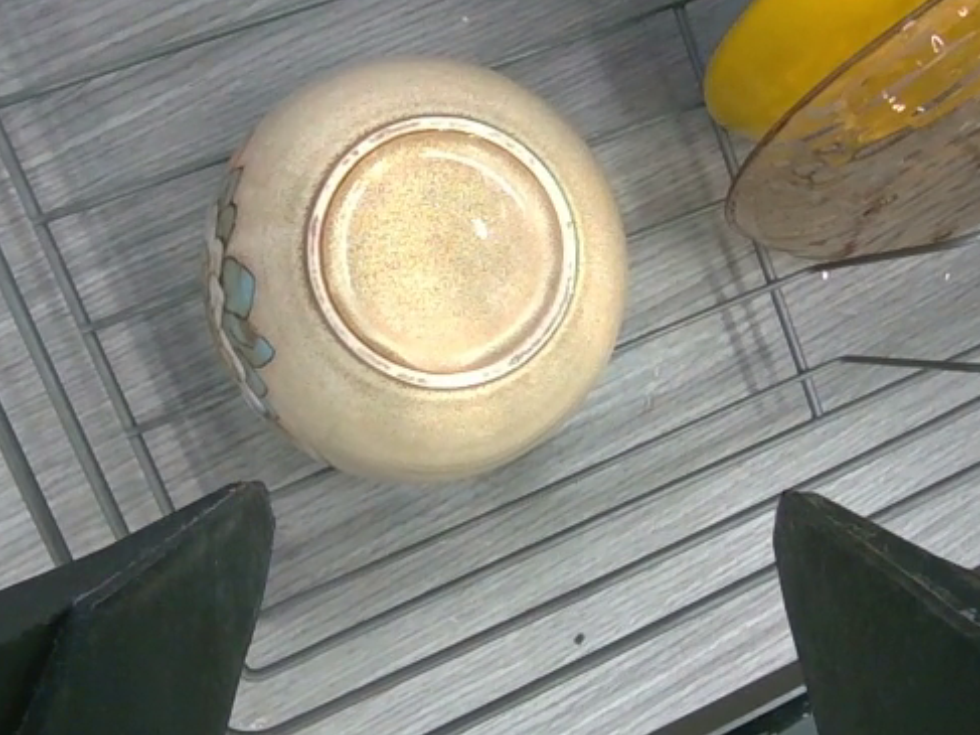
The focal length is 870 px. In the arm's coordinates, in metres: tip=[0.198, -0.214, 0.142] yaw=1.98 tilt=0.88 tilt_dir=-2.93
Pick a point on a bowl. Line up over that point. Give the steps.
Bowl: pixel (421, 260)
Spot straight below the gripper: (466, 475)
Error right in the image ~ -0.012 m
Error up in the image ~ 0.048 m
Image right, in the arm's axes = (cos(yaw), sin(yaw)) = (cos(1.98), sin(1.98)) = (-0.398, 0.917)
Image up, in the arm's axes = (-sin(yaw), cos(yaw)) = (-0.917, -0.398)
Move = error right * image right + error up * image up = -0.012 * (-0.398, 0.917) + 0.048 * (-0.917, -0.398) = (-0.039, -0.030) m
New position = tip + move = (0.198, -0.214) + (-0.039, -0.030) = (0.159, -0.244) m
Length of the move = sqrt((-0.039)**2 + (-0.030)**2) = 0.049 m
Lined up to begin with (within 0.02 m)? 0.049 >= 0.02, so no
